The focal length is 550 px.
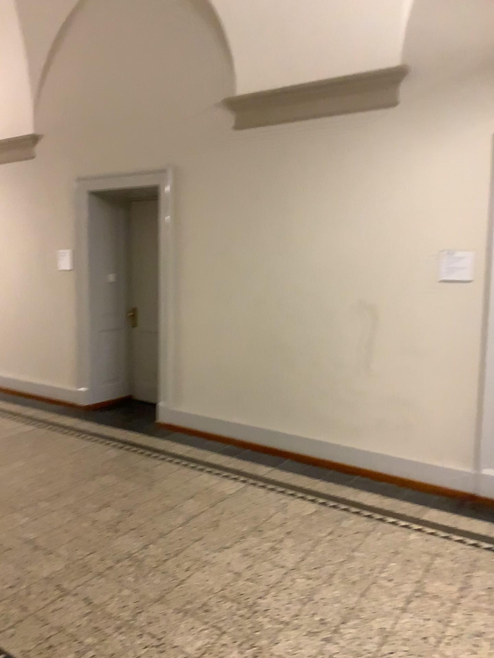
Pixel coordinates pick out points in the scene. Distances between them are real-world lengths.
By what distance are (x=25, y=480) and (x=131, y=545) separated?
4.16 feet

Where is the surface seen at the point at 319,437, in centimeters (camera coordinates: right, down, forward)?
(60, 95, 450)

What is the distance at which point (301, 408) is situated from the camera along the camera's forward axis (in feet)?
15.0

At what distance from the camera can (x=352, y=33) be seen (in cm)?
404

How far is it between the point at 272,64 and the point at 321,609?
3953mm

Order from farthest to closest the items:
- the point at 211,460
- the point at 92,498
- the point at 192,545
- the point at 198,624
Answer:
the point at 211,460, the point at 92,498, the point at 192,545, the point at 198,624

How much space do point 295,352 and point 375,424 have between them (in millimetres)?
865

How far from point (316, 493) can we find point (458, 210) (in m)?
2.18

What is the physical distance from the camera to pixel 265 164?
4.60m

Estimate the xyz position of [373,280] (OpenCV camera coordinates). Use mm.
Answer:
(963, -316, 4133)

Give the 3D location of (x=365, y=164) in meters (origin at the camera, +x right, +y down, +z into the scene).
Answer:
(0.90, -1.18, 4.11)

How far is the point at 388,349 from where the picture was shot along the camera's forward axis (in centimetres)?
410

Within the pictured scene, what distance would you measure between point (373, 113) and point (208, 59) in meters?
1.72

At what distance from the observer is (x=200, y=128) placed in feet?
16.2

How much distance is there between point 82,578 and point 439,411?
259 cm

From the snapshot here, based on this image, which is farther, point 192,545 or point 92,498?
point 92,498

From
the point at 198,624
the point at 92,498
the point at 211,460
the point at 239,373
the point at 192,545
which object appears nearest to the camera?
the point at 198,624

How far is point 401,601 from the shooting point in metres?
2.59

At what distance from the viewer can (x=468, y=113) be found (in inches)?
144

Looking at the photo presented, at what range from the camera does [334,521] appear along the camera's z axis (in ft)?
11.0

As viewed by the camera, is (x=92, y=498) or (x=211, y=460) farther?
(x=211, y=460)

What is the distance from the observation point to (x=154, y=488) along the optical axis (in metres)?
3.82

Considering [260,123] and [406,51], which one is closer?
[406,51]
